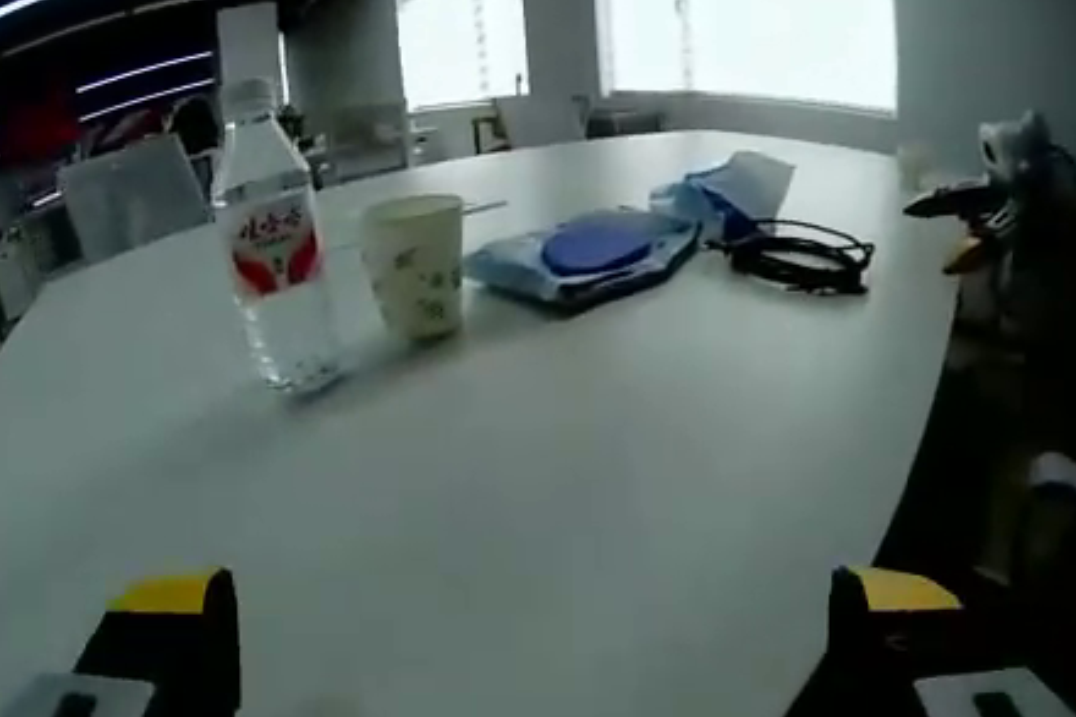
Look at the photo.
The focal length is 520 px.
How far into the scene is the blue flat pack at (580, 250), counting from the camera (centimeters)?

42.9 centimeters

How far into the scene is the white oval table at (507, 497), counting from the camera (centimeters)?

19.9 centimeters

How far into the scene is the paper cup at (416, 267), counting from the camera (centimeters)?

30.2 centimeters

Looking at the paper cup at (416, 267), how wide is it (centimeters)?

6.0 centimeters

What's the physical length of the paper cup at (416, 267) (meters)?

0.097 meters

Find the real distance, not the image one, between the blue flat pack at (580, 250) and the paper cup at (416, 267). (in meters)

0.168 meters

